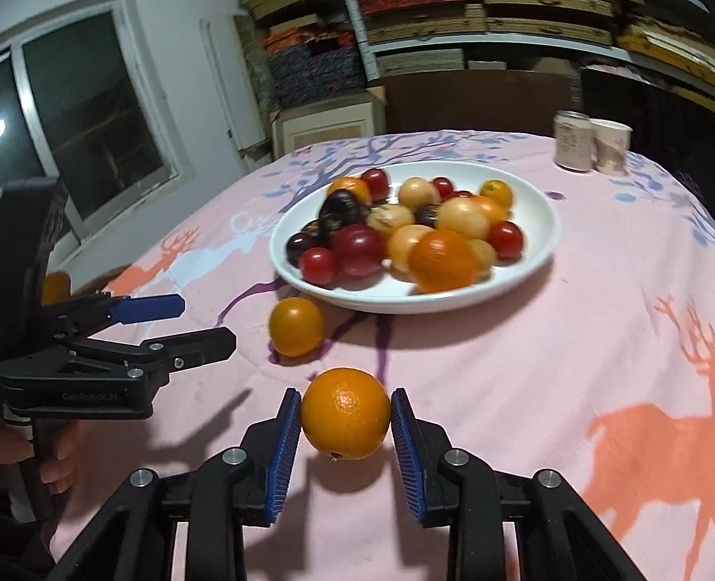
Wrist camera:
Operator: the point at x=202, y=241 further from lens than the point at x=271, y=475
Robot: Yes
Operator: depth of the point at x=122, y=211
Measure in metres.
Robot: 1.07 m
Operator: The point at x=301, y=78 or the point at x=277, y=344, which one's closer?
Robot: The point at x=277, y=344
